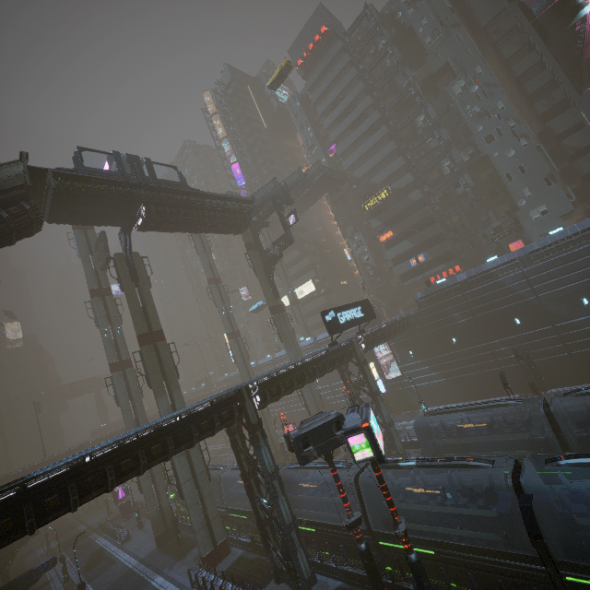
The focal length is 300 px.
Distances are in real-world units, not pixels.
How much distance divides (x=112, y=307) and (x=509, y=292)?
44.2 meters

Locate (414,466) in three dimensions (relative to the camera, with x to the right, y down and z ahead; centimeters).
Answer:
(629, 900, 1553)

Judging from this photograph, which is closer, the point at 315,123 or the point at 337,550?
the point at 337,550

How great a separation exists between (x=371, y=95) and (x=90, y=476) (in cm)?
6065

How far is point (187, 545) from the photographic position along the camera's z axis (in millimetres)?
27719

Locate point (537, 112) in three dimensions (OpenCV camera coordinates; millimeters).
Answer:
(31291, -23453, 38000)

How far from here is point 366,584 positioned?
610 inches

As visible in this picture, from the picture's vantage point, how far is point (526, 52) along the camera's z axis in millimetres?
38375

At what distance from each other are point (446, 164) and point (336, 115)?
2129 centimetres

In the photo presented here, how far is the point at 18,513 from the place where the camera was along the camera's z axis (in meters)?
10.8

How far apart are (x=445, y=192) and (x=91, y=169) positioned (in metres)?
45.0

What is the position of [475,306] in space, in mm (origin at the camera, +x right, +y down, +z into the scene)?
(20295, 1298, 33219)

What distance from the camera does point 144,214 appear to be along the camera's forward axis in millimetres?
25312

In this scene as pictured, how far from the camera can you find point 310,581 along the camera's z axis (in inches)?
675

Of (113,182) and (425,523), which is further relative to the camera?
(113,182)

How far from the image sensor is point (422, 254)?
149 ft

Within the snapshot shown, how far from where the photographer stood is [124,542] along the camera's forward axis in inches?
1337

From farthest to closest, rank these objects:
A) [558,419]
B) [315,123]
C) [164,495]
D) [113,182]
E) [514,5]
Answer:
1. [315,123]
2. [514,5]
3. [164,495]
4. [113,182]
5. [558,419]

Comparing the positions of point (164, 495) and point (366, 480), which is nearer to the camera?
point (366, 480)

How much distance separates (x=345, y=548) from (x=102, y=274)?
119ft

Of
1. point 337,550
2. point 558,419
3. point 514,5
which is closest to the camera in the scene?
point 558,419

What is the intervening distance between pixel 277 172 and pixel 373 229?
31.3m

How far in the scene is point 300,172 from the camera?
43281mm
